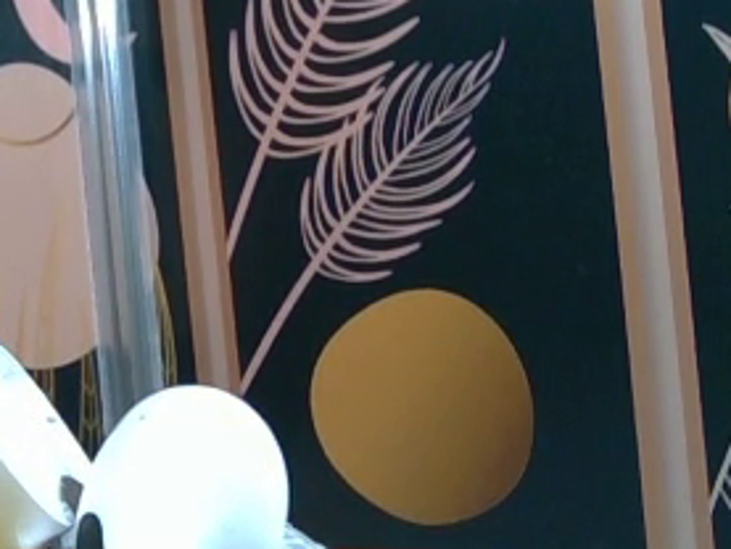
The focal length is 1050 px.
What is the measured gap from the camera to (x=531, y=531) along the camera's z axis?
0.790m

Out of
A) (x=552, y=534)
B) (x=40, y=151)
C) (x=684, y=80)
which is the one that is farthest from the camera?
(x=40, y=151)

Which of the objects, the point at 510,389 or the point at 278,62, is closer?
the point at 510,389

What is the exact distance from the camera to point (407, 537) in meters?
0.828

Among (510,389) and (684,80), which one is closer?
(684,80)

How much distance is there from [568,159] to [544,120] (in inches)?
1.29

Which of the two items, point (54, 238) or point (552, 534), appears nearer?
point (552, 534)

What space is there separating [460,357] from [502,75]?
0.209 meters

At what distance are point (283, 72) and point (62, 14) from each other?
210mm

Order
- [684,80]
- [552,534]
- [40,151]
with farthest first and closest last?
[40,151]
[552,534]
[684,80]

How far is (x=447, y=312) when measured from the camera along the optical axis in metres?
0.806

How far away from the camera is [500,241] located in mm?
789

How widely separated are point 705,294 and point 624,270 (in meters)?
0.053

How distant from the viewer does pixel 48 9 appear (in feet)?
2.828

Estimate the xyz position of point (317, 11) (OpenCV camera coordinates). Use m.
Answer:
(-0.039, -0.208, 0.832)

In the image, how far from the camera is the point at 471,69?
78.9 cm

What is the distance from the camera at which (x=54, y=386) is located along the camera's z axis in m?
0.832

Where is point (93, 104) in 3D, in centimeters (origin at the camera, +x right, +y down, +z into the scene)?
(-23.6, -14.9, 88.6)

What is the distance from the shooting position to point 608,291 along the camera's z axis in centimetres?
76.2

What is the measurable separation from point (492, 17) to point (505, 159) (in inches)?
4.08

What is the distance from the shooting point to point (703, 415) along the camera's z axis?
0.743m

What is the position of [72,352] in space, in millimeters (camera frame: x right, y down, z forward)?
(-246, 66, 856)

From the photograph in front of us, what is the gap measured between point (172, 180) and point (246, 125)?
85mm
